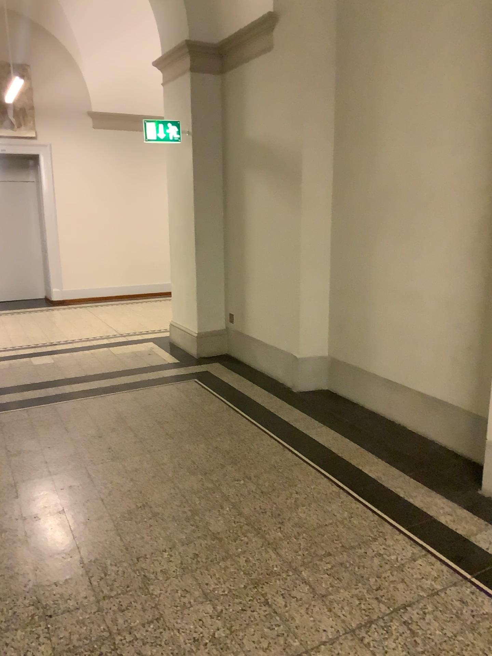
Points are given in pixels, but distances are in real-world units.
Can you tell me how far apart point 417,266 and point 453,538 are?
174cm

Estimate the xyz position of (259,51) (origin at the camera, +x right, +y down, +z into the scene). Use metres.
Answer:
(0.12, -2.34, 4.74)

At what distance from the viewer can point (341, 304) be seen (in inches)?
175

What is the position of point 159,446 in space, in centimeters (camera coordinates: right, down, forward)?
(-56, 82, 357)

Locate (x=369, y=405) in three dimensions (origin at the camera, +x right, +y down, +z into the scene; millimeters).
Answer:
(962, 652, 4227)

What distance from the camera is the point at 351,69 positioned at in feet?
13.2

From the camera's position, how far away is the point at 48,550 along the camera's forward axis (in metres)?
2.49

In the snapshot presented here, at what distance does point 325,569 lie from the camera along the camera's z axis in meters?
2.36

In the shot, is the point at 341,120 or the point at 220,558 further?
the point at 341,120

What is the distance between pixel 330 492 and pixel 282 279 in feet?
6.88

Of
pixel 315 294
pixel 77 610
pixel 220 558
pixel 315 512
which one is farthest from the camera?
pixel 315 294

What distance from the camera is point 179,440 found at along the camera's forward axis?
3.66m

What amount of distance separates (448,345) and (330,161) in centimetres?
177

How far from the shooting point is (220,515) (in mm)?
2779

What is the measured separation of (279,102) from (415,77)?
1.28 metres

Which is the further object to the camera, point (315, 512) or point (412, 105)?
point (412, 105)

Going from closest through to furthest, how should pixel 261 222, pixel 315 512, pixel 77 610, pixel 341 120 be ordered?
pixel 77 610, pixel 315 512, pixel 341 120, pixel 261 222

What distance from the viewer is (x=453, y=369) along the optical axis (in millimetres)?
3459

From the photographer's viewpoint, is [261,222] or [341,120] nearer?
[341,120]

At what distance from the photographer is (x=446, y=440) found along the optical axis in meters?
3.52

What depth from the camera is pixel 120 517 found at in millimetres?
2746

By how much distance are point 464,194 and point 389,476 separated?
1707 mm

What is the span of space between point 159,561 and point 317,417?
189 cm
